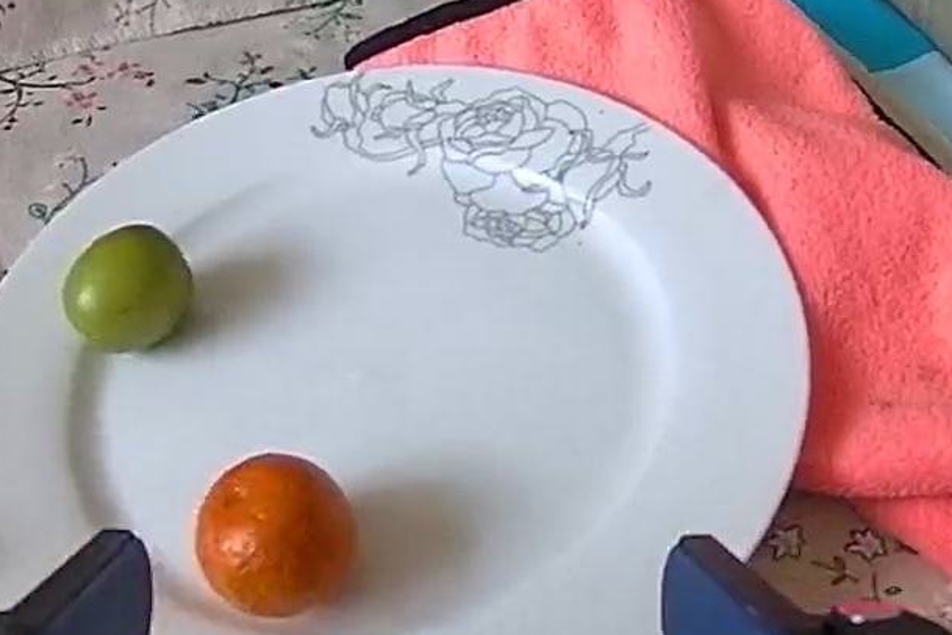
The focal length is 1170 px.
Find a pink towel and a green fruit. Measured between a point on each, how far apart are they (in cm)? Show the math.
Pink towel: pixel (935, 310), depth ~ 25.3 cm
Green fruit: pixel (125, 290), depth ~ 27.6 cm
Difference in the image plane ~ 19.2 cm
Depth difference = 27.6 - 25.3 = 2.3 cm
Distance = sqrt(difference in the image plane**2 + depth difference**2) = sqrt(19.2**2 + 2.3**2) = 19.3 cm
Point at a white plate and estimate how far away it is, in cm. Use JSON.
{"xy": [544, 357], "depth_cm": 27.1}
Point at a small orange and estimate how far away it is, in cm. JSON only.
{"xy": [274, 537], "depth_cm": 21.5}
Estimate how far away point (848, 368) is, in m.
0.250
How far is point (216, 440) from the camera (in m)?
0.268
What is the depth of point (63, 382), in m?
0.281
